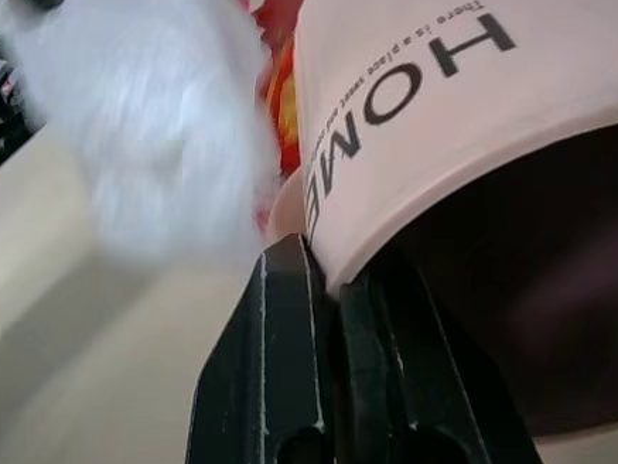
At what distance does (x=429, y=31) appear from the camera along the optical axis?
8.7cm

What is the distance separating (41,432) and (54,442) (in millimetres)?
15

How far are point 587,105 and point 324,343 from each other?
4.0 cm

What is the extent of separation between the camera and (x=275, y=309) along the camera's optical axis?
69 millimetres

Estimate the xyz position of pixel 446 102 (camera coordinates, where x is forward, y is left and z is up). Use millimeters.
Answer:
(74, -18, 17)

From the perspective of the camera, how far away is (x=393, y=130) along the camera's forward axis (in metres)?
0.078

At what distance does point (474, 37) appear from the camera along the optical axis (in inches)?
3.17

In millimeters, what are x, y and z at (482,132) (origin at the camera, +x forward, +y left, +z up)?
(67, -20, 12)

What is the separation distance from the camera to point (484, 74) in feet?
0.243

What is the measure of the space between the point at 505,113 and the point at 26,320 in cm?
34.8

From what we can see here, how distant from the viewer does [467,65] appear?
0.077 meters

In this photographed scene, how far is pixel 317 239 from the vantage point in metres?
0.086

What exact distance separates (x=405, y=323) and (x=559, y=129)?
1.10 inches

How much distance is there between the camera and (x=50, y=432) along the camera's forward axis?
0.265 m

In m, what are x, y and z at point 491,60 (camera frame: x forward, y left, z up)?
(0.075, -0.024, 0.023)

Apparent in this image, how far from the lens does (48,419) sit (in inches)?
10.71

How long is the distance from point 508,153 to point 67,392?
0.900 ft

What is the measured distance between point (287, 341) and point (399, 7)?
0.064 meters
